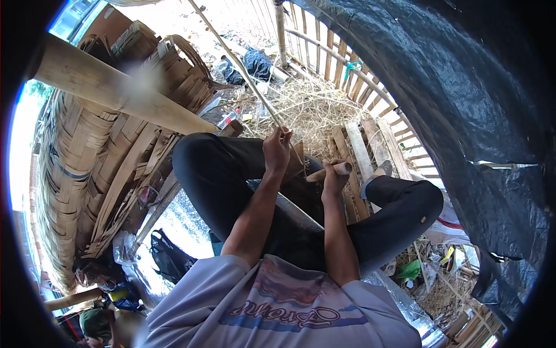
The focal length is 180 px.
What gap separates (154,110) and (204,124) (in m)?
0.242

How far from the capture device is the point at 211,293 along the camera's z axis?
0.180 meters

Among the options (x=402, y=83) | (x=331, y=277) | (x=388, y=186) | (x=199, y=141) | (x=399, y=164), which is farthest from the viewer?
(x=399, y=164)

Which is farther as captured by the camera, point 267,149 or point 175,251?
point 175,251

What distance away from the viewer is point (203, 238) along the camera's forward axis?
61.0 centimetres

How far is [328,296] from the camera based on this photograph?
26.5cm

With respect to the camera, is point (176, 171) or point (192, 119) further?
point (192, 119)

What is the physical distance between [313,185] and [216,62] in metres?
1.362

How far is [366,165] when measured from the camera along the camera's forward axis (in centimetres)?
83.4

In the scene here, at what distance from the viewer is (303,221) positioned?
23.17 inches

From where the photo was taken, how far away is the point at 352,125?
0.874 metres

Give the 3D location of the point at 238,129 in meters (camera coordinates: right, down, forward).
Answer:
(-0.174, -0.157, 0.647)

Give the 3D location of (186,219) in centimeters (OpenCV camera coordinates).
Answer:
(-40.1, 19.6, 62.7)

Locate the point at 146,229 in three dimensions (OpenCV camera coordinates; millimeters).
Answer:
(-657, 275, 621)

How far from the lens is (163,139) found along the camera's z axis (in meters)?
0.532

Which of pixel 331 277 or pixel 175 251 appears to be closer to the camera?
pixel 331 277

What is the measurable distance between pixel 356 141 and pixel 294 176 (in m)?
0.381

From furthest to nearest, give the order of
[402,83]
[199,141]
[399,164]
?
[399,164], [402,83], [199,141]

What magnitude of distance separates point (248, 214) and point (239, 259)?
0.098m

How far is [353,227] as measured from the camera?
1.471 ft

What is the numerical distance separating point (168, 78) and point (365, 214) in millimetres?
1009

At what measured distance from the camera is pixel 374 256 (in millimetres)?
380

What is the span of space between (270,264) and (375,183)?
0.544 m
